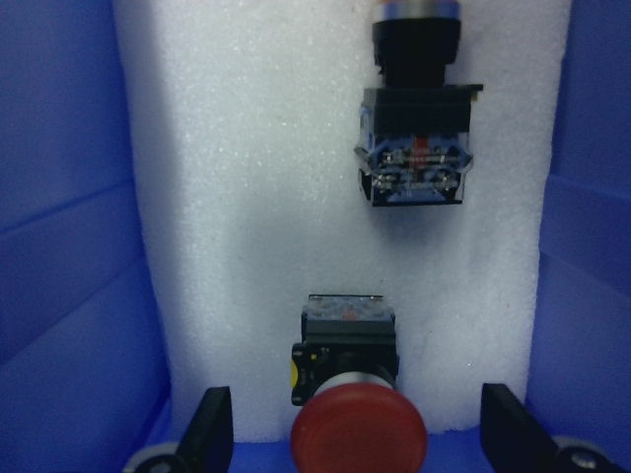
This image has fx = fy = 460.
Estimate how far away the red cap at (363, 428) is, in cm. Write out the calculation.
Real size ~ 3.7 cm
Edges: (293, 428), (425, 428)
Size in the image = 425 - 293 = 132 px
Distance = focal length * real size / size in the image = 460 * 3.7 / 132 = 12.9 cm
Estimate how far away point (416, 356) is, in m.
0.21
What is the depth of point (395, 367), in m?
0.16
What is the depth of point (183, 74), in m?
0.17
